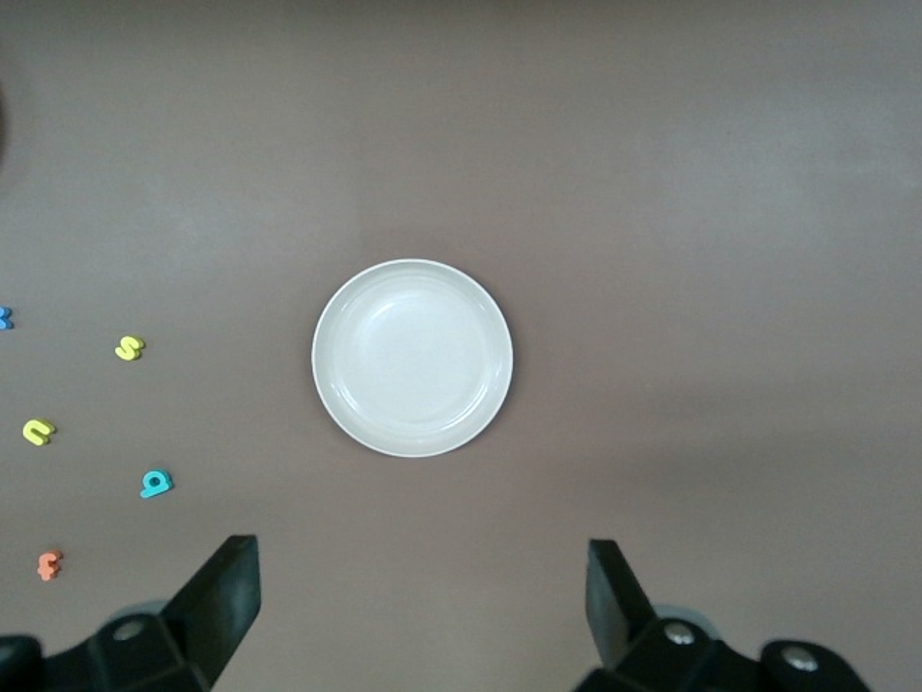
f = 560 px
the beige plate at (411, 358) measured width - 20.0 cm
the beige plate at (411, 358) camera distance - 57.1 cm
